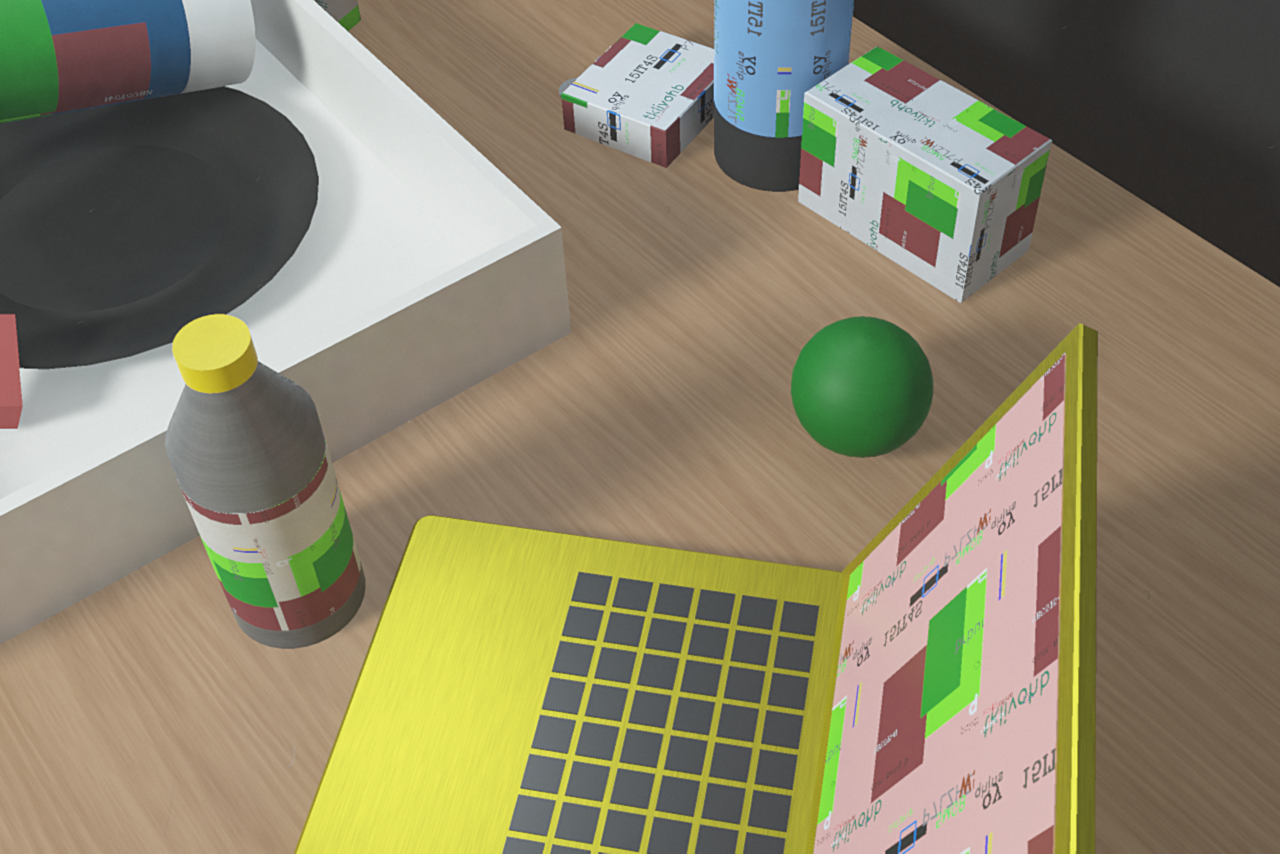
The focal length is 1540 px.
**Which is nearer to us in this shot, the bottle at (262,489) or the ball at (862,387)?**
the bottle

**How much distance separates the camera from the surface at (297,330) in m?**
0.83 m

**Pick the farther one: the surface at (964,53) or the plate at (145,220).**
the surface at (964,53)

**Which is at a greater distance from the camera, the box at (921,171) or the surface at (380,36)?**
the surface at (380,36)

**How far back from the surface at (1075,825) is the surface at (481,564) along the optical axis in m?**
0.28 m

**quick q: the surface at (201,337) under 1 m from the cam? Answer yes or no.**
yes

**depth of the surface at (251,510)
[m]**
0.62 m

